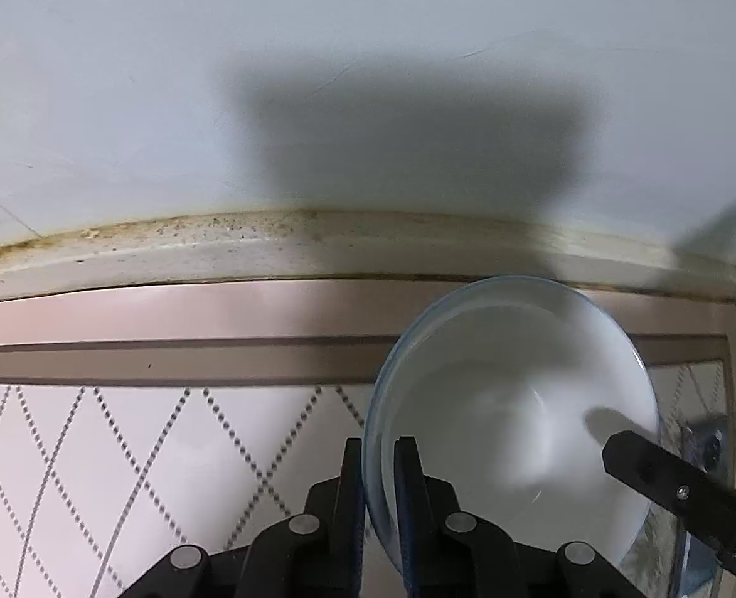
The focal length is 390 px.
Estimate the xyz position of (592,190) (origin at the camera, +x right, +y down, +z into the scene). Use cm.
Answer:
(12.5, -6.6, 18.7)

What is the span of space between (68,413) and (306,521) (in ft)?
0.59

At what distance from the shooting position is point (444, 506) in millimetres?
80

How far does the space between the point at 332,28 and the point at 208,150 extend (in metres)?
0.08

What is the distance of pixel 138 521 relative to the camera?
152 millimetres

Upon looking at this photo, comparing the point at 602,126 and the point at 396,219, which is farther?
the point at 396,219

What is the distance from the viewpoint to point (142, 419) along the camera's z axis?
16.9 centimetres

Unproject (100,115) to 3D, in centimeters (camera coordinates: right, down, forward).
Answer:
(-10.5, -7.7, 11.3)

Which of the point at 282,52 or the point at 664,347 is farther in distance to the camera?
the point at 664,347

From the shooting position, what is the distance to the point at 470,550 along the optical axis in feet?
0.20

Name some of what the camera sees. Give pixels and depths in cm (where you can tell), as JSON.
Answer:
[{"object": "white wall", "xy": [312, 79], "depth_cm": 12.1}, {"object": "white bowl", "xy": [512, 424], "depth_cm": 15.3}, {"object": "phone", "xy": [707, 443]}, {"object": "patterned tabletop", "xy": [61, 455], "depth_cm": 15.3}, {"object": "stained ledge", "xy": [249, 248]}]

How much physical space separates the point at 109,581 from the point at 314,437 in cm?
15.5

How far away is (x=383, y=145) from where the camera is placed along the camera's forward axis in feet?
0.53

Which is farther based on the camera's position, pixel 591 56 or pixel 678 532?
pixel 678 532

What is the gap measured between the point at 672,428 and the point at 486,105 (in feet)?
0.86

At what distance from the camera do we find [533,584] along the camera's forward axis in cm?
5.3

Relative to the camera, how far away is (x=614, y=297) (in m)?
0.23

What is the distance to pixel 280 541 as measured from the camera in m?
0.06
